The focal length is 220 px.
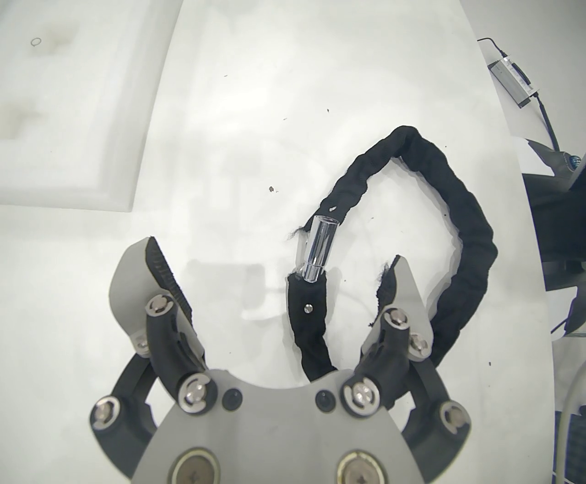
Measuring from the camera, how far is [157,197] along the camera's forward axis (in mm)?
192

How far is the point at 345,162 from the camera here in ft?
0.700

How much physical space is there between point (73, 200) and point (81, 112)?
0.073 metres

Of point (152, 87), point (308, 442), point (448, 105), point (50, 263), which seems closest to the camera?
point (308, 442)

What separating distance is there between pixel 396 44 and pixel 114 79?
307mm

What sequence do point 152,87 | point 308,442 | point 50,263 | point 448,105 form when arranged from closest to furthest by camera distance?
point 308,442 → point 50,263 → point 152,87 → point 448,105

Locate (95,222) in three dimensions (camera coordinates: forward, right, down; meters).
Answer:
(0.183, -0.160, -0.021)

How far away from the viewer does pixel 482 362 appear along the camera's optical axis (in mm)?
191

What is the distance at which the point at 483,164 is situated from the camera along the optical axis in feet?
0.750

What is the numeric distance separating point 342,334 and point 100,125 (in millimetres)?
252

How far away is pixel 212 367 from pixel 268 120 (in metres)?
0.229

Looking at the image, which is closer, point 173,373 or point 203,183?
point 173,373

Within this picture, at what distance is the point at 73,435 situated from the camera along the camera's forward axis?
0.156 metres

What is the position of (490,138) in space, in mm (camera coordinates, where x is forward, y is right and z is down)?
(236, 243, -125)

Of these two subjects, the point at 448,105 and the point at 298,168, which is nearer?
the point at 298,168

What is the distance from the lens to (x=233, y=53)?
0.225m

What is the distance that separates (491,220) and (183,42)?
1.240 feet

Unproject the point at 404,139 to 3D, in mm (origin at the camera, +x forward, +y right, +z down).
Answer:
(195, 114, -97)

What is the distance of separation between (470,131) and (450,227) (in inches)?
4.88

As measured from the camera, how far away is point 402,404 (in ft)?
0.567

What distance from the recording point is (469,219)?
0.194m

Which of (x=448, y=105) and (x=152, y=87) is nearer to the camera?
(x=152, y=87)

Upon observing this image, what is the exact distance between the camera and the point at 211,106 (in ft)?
0.694
